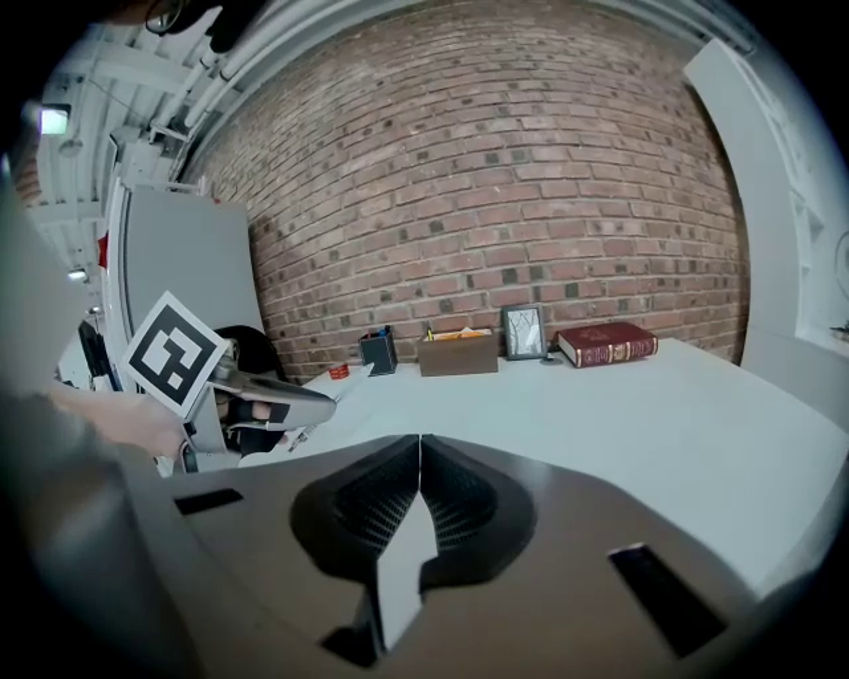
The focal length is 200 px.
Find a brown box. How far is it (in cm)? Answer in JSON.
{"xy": [458, 353], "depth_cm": 48.5}
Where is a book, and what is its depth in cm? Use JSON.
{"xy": [608, 344], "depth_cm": 36.2}
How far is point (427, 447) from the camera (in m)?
0.096
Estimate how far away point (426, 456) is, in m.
0.097
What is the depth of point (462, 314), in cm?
58.7
